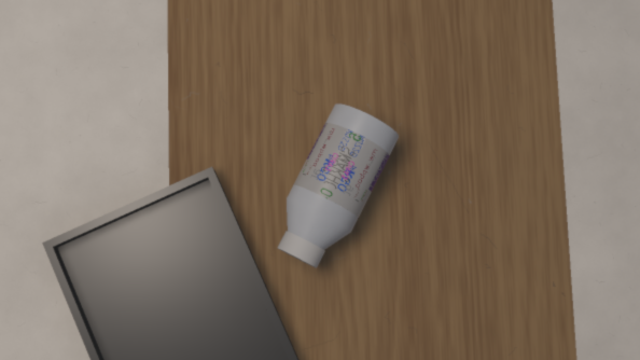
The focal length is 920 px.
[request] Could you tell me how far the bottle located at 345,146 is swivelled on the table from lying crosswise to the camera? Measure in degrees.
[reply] About 63°
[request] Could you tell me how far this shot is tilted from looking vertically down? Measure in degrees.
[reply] About 7°
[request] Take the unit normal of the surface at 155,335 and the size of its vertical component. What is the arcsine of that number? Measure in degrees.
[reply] About 90°
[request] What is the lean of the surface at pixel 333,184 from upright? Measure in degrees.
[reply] About 89°
